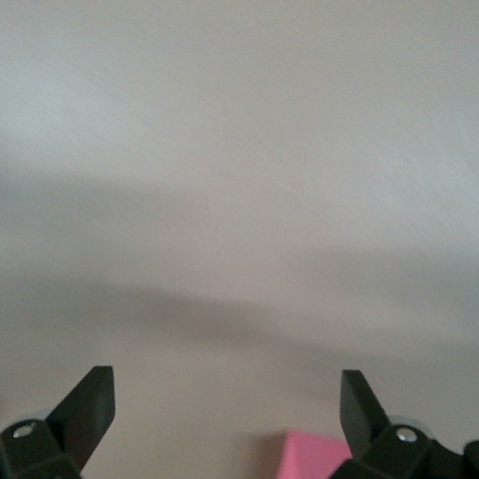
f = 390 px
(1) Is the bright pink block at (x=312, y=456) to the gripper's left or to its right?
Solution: Right.
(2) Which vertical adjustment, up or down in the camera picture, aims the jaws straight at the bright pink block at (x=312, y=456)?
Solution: Down.
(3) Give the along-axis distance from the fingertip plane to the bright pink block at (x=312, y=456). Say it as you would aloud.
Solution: Eight centimetres.
